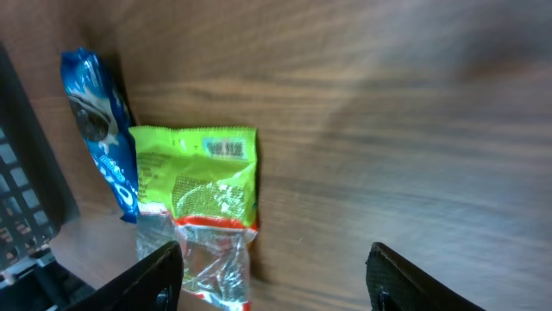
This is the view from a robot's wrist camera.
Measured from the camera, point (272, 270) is 10 inches away.
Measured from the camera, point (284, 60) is 7 inches away.
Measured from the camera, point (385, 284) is 3 inches away.
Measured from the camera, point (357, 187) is 7 inches away.
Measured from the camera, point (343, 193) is 7 inches away.
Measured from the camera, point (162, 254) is 3 inches away.
